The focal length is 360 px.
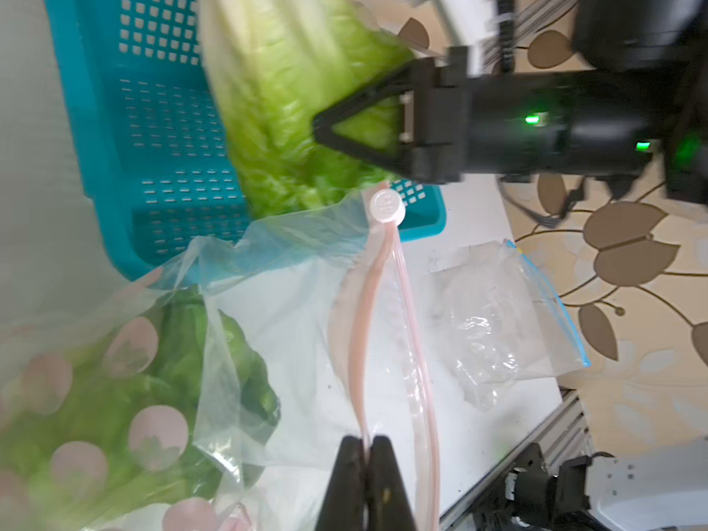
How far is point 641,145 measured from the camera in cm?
19.5

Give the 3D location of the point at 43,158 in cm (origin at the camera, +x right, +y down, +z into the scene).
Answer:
(-25.4, -8.2, 29.6)

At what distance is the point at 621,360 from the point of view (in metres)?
0.686

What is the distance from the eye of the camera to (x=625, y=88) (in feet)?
0.631

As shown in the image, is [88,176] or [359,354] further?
[88,176]

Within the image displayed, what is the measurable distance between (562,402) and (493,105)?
2.270 ft

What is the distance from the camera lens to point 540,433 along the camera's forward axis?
0.629m

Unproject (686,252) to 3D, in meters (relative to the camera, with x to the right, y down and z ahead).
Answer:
(0.577, -0.022, 0.591)

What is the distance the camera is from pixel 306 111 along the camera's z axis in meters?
0.237

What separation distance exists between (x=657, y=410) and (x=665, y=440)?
5.2 centimetres

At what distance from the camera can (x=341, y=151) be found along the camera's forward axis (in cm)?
23.7

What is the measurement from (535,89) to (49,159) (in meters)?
0.372

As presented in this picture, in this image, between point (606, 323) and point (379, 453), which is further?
point (606, 323)

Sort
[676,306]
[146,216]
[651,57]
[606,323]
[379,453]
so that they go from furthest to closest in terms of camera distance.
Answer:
[606,323], [676,306], [146,216], [651,57], [379,453]

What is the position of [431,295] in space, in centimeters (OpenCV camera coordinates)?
(12.0, 4.3, 54.3)

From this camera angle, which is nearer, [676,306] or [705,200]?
[705,200]

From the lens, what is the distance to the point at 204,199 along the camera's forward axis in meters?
0.365

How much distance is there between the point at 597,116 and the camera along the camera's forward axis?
0.194 m

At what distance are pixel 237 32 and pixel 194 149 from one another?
18.8cm

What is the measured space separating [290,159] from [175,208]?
158 millimetres

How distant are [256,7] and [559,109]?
186mm

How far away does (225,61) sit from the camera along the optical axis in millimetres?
224

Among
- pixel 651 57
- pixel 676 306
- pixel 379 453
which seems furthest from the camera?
pixel 676 306
